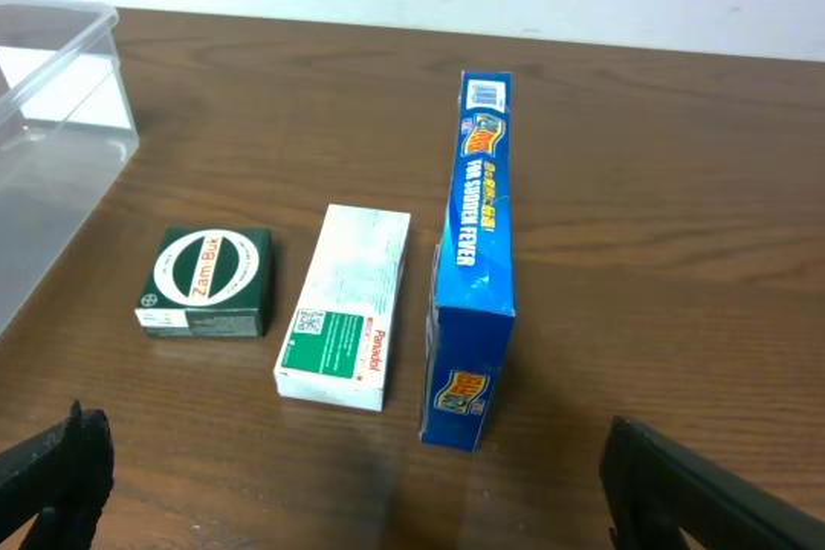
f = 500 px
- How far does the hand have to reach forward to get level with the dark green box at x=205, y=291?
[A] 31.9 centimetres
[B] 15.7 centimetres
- [B] 15.7 centimetres
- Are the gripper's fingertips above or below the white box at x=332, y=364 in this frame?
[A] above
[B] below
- [B] below
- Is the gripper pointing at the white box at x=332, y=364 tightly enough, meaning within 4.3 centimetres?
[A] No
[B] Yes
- [A] No
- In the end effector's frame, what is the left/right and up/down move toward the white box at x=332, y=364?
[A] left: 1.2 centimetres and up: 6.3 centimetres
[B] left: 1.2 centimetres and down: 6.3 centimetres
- [B] left: 1.2 centimetres and down: 6.3 centimetres
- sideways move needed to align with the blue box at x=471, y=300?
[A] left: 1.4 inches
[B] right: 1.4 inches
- [B] right: 1.4 inches
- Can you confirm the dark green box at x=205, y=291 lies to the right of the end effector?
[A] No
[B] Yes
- [A] No
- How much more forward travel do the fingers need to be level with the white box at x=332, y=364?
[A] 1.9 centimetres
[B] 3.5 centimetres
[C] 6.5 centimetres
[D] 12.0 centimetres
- [D] 12.0 centimetres
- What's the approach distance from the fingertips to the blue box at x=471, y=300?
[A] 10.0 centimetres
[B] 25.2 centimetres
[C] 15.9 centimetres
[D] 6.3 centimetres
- [D] 6.3 centimetres
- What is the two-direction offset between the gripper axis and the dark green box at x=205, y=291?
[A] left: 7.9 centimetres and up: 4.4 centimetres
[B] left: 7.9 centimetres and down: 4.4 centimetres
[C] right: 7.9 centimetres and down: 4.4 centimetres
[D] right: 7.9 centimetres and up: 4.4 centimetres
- [B] left: 7.9 centimetres and down: 4.4 centimetres
